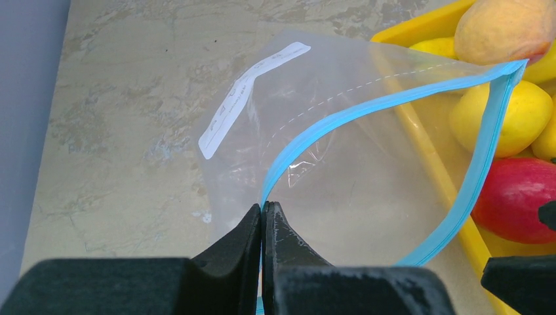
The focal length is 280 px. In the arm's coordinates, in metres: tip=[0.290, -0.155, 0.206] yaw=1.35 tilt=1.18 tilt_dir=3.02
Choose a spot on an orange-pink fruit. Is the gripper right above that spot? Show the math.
Orange-pink fruit: pixel (505, 29)
Spot straight below the gripper: (310, 232)
Error right in the picture: about 0.185 m
Error up in the picture: about 0.158 m
Picture right, in the arm's axes = (cos(yaw), sin(yaw)) = (cos(1.35), sin(1.35)) = (0.219, 0.976)
Picture up, in the arm's axes = (-sin(yaw), cos(yaw)) = (-0.976, 0.219)
Move = error right * picture right + error up * picture up = 0.185 * (0.219, 0.976) + 0.158 * (-0.976, 0.219) = (-0.114, 0.215) m
New position = tip + move = (0.290, -0.155) + (-0.114, 0.215) = (0.176, 0.060) m
Distance to move = sqrt((-0.114)^2 + 0.215^2) = 0.243 m
Lined up (within 0.02 m)? 0.243 >= 0.02, so no
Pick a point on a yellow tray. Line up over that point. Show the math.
Yellow tray: pixel (419, 25)
Spot straight below the gripper: (310, 232)
Error right in the picture: about 0.134 m
Error up in the picture: about 0.211 m
Picture right, in the arm's axes = (cos(yaw), sin(yaw)) = (cos(1.35), sin(1.35)) = (0.219, 0.976)
Picture up, in the arm's axes = (-sin(yaw), cos(yaw)) = (-0.976, 0.219)
Move = error right * picture right + error up * picture up = 0.134 * (0.219, 0.976) + 0.211 * (-0.976, 0.219) = (-0.177, 0.177) m
New position = tip + move = (0.290, -0.155) + (-0.177, 0.177) = (0.113, 0.022) m
Distance to move = sqrt((-0.177)^2 + 0.177^2) = 0.250 m
Lined up before the move (within 0.02 m)? 0.250 >= 0.02, so no
